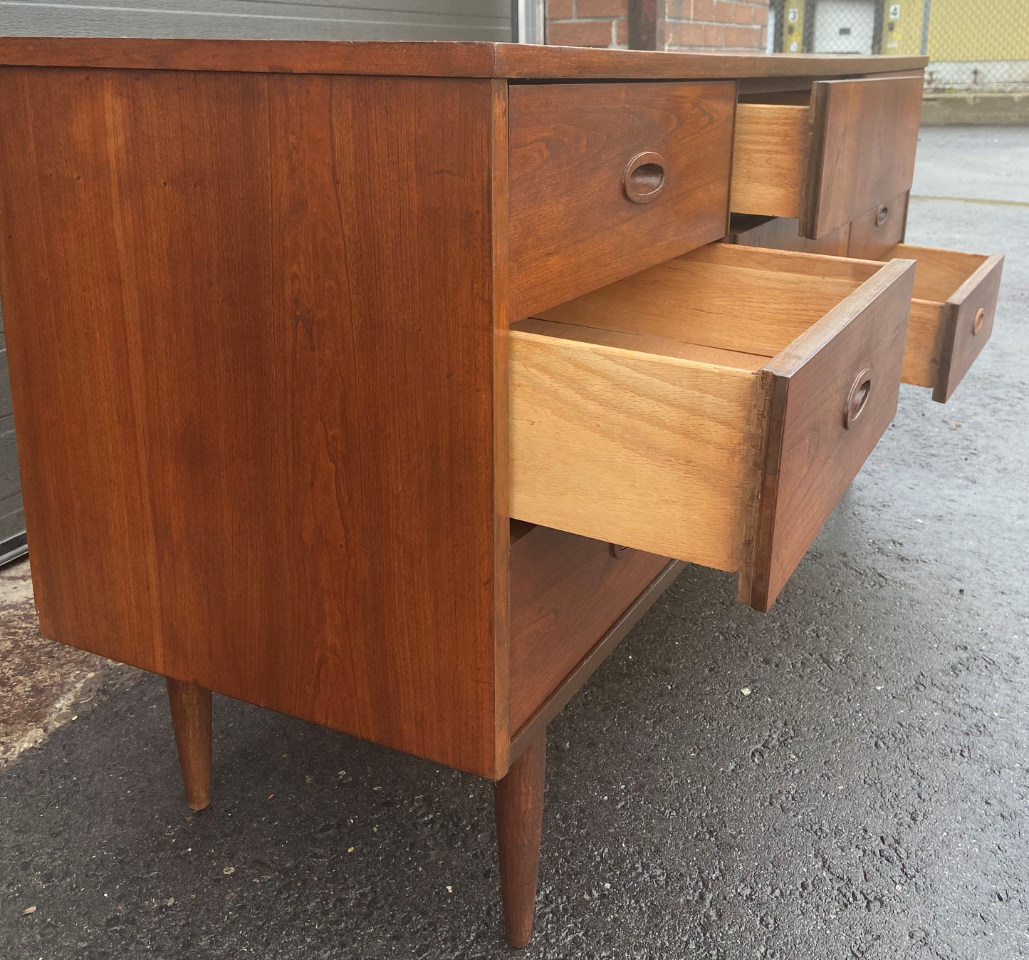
Operator: distance the tapered wooden leg at pixel (520, 837) and the round carved drawer pull at pixel (857, 398)
Tell me briefly.
Robot: I get 47 cm.
Operator: How wide do my fingers need to spread to hold the tapered wooden leg at pixel (520, 837)? Tell me briefly.
Robot: That'd be about 4 cm.
Operator: How long is the tapered wooden leg at pixel (520, 837), measured along its longest visible side? Tell me briefly.
Robot: Estimated 19 cm.
